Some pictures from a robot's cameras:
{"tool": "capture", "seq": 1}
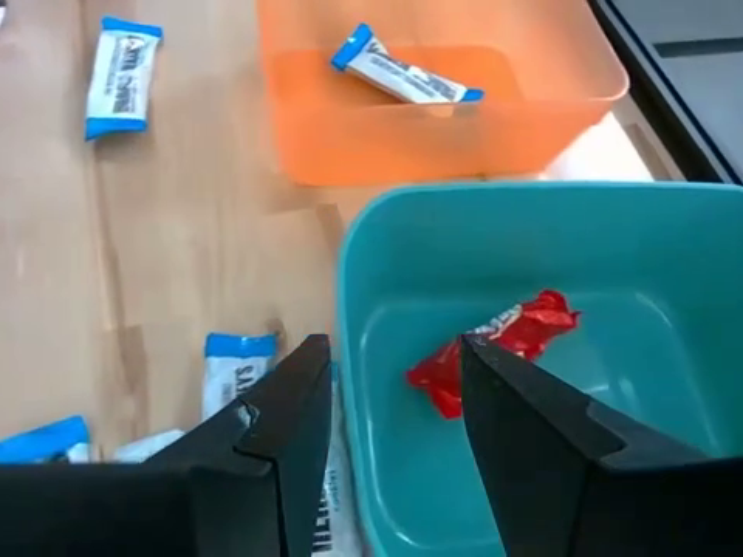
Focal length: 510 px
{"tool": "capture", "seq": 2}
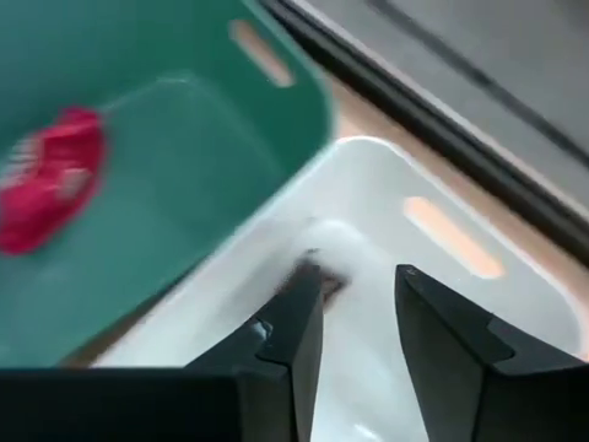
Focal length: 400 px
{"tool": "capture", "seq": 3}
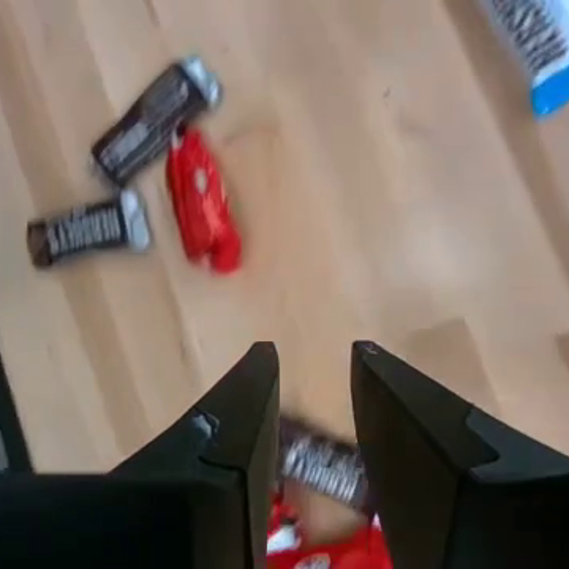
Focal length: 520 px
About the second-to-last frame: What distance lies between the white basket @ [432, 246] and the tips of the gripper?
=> approx. 10.7 cm
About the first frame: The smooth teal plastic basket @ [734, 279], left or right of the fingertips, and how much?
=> right by 16.6 cm
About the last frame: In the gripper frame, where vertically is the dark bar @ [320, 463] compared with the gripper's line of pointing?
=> down by 10.4 cm
